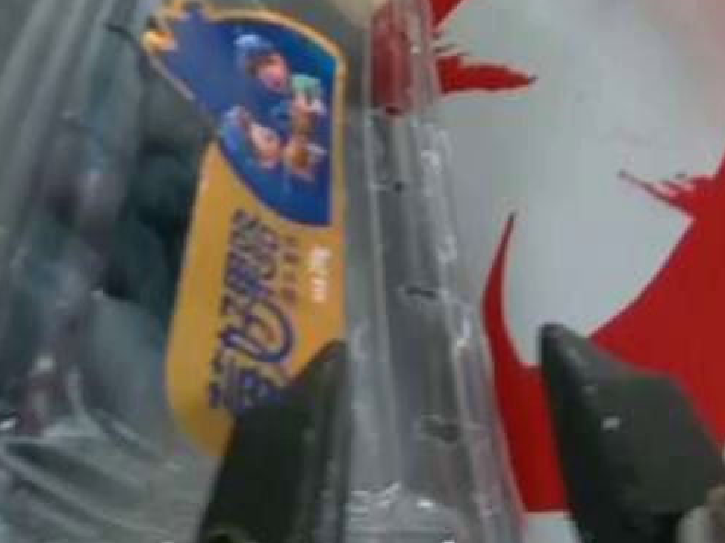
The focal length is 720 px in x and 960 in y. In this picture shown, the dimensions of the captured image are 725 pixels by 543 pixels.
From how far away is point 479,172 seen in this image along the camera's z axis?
32.8 centimetres

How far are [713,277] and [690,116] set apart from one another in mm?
47

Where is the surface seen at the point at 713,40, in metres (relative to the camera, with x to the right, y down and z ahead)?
(0.129, -0.063, 0.261)

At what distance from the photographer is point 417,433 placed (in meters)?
0.259

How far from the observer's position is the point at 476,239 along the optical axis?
32.1cm

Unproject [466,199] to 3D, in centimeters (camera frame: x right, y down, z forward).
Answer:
(4.8, -2.5, 33.1)

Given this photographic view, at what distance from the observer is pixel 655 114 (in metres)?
0.271

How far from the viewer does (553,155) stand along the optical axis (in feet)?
0.982

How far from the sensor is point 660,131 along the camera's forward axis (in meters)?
0.268

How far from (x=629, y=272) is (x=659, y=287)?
0.040ft

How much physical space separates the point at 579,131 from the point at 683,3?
0.169ft

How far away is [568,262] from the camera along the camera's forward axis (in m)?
0.285

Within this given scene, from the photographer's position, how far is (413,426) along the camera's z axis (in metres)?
0.260
